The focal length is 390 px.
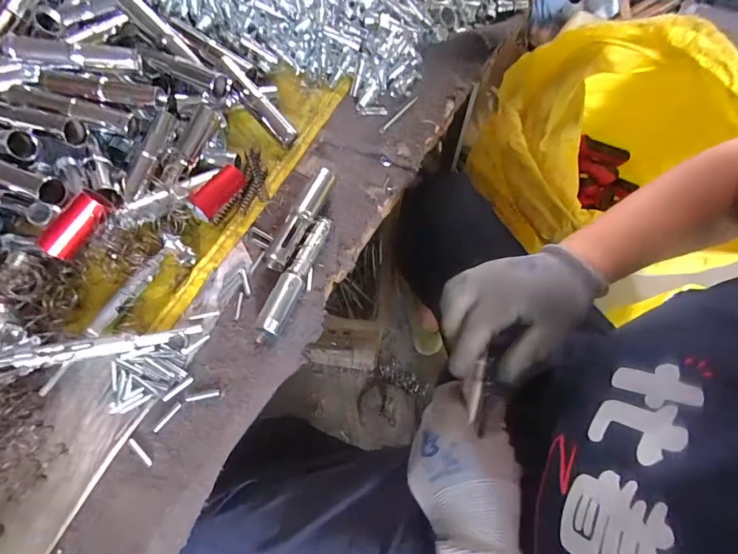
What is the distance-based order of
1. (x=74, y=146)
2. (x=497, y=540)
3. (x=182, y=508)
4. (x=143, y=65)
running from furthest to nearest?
(x=143, y=65) → (x=74, y=146) → (x=182, y=508) → (x=497, y=540)

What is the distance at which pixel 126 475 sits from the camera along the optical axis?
317 mm

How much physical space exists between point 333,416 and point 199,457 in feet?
1.976

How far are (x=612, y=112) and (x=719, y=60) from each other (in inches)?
12.27

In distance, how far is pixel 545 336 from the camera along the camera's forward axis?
0.308 meters

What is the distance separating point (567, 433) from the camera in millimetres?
260

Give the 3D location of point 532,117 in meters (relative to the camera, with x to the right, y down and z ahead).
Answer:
(0.247, -0.243, 0.599)

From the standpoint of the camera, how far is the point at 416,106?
0.528 meters

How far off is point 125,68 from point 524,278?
48.9cm

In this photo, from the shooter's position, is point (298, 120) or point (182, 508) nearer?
point (182, 508)

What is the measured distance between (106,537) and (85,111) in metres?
0.409

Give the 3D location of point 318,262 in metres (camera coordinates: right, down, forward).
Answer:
(-0.054, -0.015, 0.417)

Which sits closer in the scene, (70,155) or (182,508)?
(182,508)

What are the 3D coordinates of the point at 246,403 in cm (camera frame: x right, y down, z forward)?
(-10.9, 11.2, 35.0)

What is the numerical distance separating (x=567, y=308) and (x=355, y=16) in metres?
0.485

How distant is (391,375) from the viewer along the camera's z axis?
0.950 metres

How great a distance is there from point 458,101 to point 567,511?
0.493 m

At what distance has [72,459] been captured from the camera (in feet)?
1.057

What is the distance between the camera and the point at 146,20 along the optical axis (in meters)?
0.487

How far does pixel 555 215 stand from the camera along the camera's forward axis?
1.901 feet

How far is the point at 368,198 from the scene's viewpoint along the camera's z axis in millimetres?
460

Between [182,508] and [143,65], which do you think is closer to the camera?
[182,508]

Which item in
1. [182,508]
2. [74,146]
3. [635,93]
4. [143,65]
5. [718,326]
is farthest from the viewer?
[635,93]
